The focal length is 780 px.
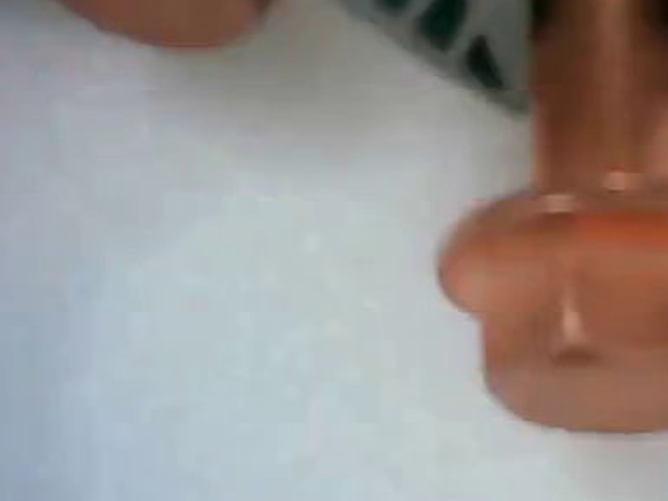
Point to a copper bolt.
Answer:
[609, 295]

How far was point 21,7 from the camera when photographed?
0.133 metres

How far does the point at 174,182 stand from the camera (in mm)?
136

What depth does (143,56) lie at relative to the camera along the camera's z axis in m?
0.132

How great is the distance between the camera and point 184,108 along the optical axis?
5.21 inches

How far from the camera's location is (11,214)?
142mm

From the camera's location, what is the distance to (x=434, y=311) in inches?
5.35
